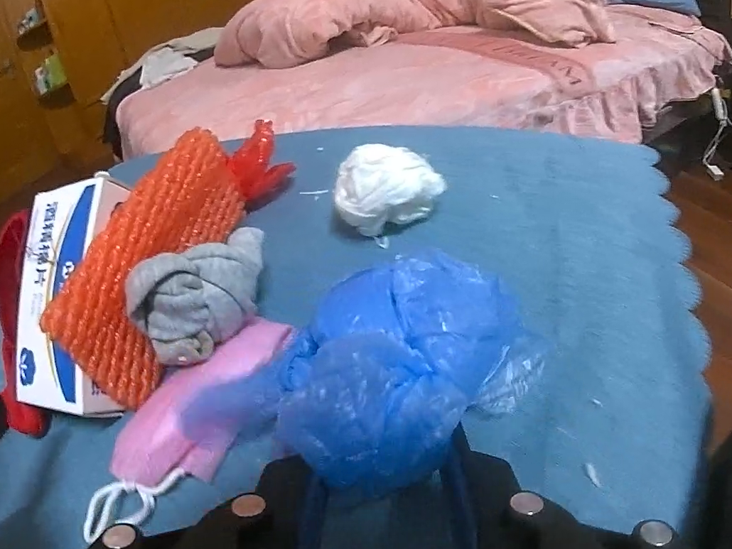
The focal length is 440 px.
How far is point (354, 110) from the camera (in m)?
0.55
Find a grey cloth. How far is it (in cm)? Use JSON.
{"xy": [201, 296], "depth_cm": 15.3}
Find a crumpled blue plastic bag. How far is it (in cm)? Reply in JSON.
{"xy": [386, 381], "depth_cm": 10.3}
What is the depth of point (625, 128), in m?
0.77
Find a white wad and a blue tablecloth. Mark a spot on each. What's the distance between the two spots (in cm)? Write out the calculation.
White wad: pixel (386, 189), depth ≈ 20.7 cm
Blue tablecloth: pixel (563, 268), depth ≈ 19.4 cm
Offset in the image plane ≈ 9.2 cm
Depth offset = 20.7 - 19.4 = 1.3 cm
Total distance = sqrt(offset in the image plane^2 + depth offset^2) = sqrt(9.2^2 + 1.3^2) = 9.3 cm
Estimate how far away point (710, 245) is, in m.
0.91
